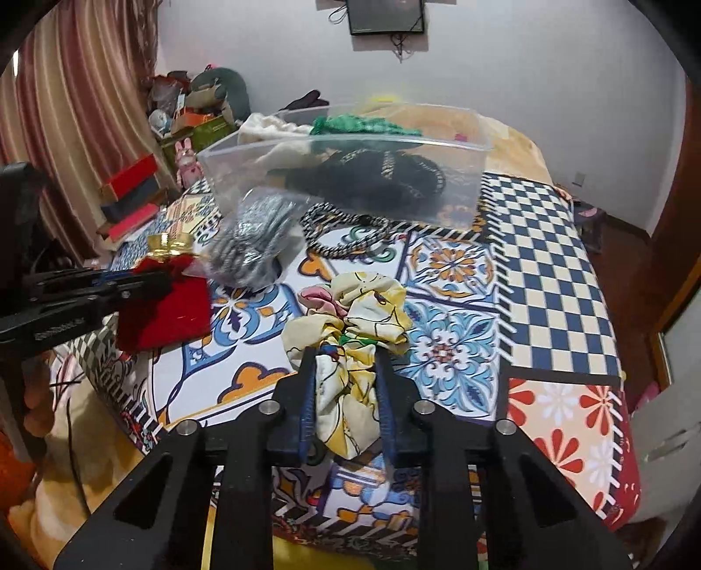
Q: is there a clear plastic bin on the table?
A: yes, there is
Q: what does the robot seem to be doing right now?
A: picking up a scrunchie
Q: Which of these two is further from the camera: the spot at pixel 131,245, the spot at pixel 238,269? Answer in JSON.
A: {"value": "spot at pixel 131,245"}
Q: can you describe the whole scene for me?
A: a gripper is reaching over a table covered with a colorful patterned cloth, with a few small soft items and a clear plastic bin on it. another gripper is on the left near a red pouch. behind the table there's a plain light wall, a striped curtain and a pile of assorted stuff.
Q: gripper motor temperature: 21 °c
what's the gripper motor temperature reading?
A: the gripper motor is reading 21 °c.
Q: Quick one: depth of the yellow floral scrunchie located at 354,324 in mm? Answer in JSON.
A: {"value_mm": 123}
